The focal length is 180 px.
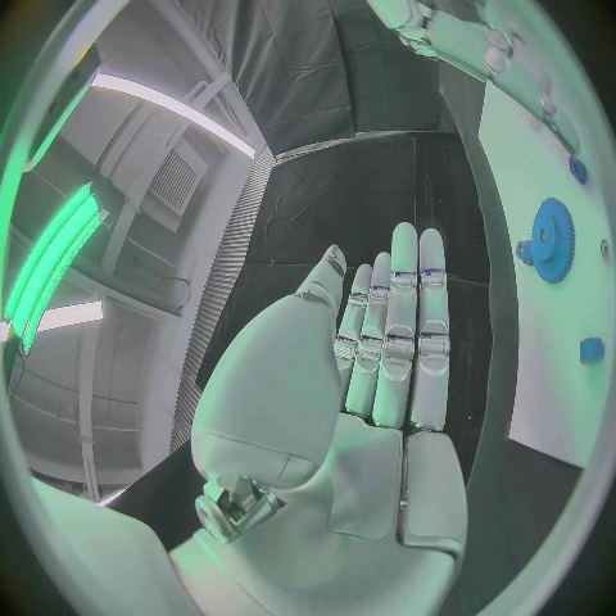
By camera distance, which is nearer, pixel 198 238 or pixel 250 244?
pixel 250 244

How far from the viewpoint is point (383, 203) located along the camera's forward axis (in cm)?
74.4

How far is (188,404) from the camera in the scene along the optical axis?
1072 millimetres

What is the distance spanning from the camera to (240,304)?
102.0cm

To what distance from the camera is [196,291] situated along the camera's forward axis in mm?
1336

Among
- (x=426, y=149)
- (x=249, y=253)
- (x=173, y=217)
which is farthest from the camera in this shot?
(x=173, y=217)

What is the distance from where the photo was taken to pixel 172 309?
1.344 metres

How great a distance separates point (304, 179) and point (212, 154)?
154.9 centimetres

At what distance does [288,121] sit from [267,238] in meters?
0.723

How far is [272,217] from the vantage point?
1.084 m

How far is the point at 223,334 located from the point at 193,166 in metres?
1.647

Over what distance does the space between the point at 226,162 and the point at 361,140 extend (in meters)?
1.736

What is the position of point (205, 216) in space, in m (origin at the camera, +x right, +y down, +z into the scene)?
(-1.123, -0.812, 1.556)

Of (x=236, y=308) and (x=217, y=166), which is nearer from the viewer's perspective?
(x=236, y=308)

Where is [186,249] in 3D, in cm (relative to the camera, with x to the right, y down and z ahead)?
(-126.1, -49.9, 145.8)

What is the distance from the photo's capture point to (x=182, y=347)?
49.48 inches

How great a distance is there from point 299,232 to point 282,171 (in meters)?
0.599

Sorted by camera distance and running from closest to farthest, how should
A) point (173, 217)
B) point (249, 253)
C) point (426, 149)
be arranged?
point (426, 149) → point (249, 253) → point (173, 217)

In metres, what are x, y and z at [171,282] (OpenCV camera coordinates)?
(-1.373, -0.221, 1.377)

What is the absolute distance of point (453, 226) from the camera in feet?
1.858

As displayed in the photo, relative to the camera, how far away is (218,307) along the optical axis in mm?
1138

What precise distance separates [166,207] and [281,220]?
1.363 m
